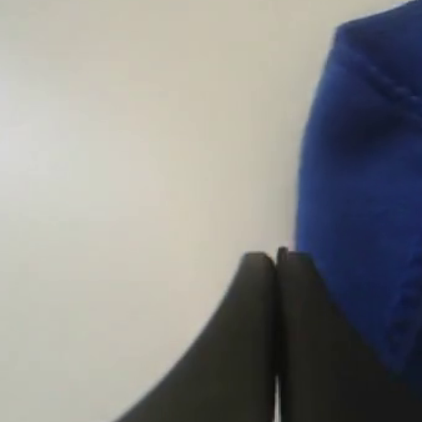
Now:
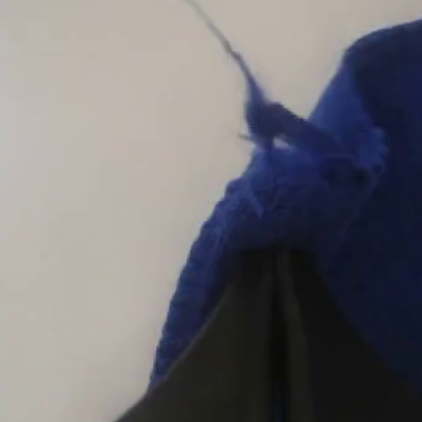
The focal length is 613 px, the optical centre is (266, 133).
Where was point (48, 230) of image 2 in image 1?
[107, 225]
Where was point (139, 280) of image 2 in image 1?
[178, 259]
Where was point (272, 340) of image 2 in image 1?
on the gripper
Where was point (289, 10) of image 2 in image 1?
[290, 18]
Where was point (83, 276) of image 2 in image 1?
[135, 260]
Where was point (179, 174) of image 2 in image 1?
[206, 168]
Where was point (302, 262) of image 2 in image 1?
on the gripper
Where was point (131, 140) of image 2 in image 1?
[168, 144]
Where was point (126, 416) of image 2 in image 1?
on the gripper
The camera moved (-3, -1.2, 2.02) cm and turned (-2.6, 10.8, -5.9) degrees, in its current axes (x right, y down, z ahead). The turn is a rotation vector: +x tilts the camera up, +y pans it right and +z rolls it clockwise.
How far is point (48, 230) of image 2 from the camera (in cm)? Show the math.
Same point in image 1: (107, 225)
Lens distortion: small
Without the rotation = (107, 225) rotated by (2.6, -10.8, 5.9) degrees = (-31, 178)
Parallax in x = -31 - 48 = -79 px
Pixels from centre = -31 - 266 = -297 px
Depth = (focal length * move right - pixels from centre * move ahead) / parallax = (613 * (-3) - (-297) * 2.02) / (-79) = (-1839 - (-599.94)) / (-79) = -1239.06 / (-79) = 15.7 cm
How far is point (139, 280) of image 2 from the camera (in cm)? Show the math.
Same point in image 1: (178, 259)
Lens distortion: small
Without the rotation = (178, 259) rotated by (2.6, -10.8, 5.9) degrees = (45, 219)
Parallax in x = 45 - 139 = -94 px
Pixels from centre = 45 - 266 = -221 px
Depth = (focal length * move right - pixels from centre * move ahead) / parallax = (613 * (-3) - (-221) * 2.02) / (-94) = (-1839 - (-446.42)) / (-94) = -1392.58 / (-94) = 14.8 cm
